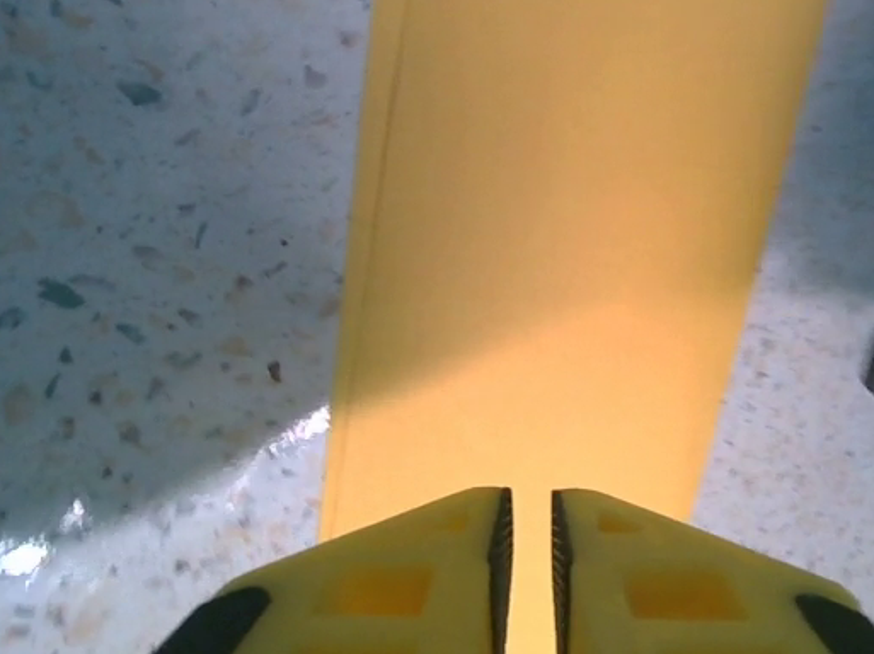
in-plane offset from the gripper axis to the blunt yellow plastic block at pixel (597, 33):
Right: 1.0 cm and up: 5.8 cm.
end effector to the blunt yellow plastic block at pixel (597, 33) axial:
5.3 cm.
